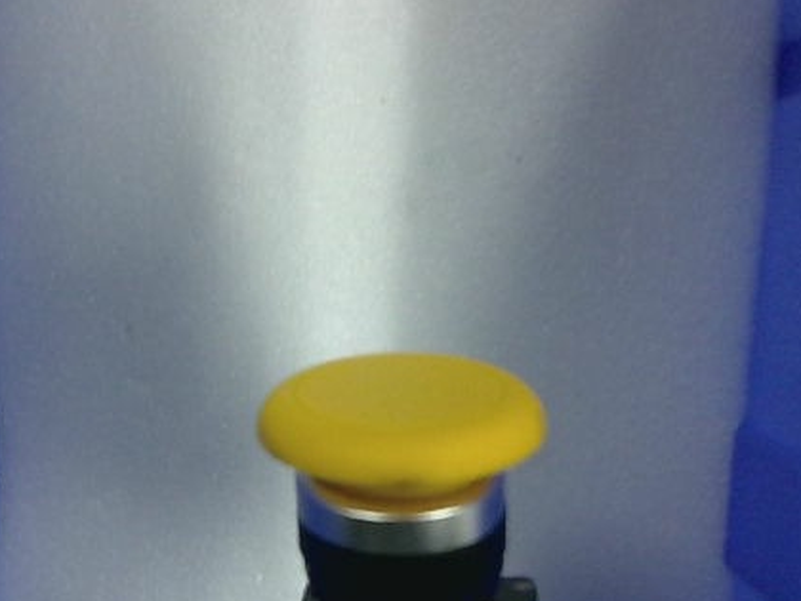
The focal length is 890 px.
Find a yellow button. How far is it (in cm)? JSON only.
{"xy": [384, 426], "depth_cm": 12.5}
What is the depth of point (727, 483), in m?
0.202
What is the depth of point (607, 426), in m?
0.202
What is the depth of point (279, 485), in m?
0.206
